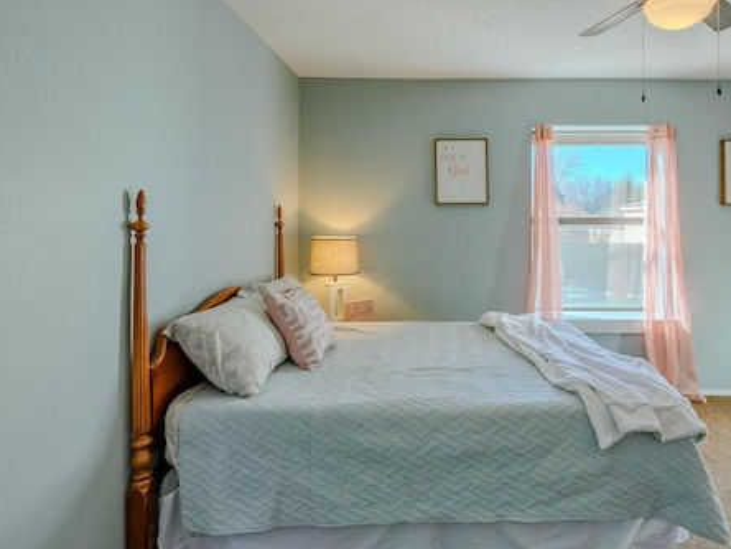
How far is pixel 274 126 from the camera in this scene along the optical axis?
343 centimetres

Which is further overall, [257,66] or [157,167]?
[257,66]

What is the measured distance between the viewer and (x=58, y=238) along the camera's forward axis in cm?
151

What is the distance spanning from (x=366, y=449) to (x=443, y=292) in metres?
2.38

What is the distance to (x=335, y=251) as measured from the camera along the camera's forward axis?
12.0 feet

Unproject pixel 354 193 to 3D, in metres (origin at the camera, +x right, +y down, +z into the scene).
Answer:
(-0.07, -0.63, 4.01)

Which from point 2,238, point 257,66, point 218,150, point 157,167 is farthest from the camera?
point 257,66

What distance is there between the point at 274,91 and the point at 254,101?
1.34ft

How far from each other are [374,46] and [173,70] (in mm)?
1509

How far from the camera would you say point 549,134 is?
12.5ft

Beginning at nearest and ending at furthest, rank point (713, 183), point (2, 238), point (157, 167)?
point (2, 238), point (157, 167), point (713, 183)

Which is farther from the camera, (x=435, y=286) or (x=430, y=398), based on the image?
(x=435, y=286)

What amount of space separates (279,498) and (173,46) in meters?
1.79

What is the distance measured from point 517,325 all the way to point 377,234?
152cm

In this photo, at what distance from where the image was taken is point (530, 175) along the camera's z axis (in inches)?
154

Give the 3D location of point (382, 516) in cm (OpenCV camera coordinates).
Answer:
(6, 82, 174)

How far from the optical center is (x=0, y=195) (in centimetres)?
131

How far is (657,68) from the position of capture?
3530mm

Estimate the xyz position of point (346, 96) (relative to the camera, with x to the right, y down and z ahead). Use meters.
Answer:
(-0.14, -1.37, 3.96)

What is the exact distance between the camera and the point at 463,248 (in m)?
3.98

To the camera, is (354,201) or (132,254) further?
(354,201)

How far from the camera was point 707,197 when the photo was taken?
3789mm

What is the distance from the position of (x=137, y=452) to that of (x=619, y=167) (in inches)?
150
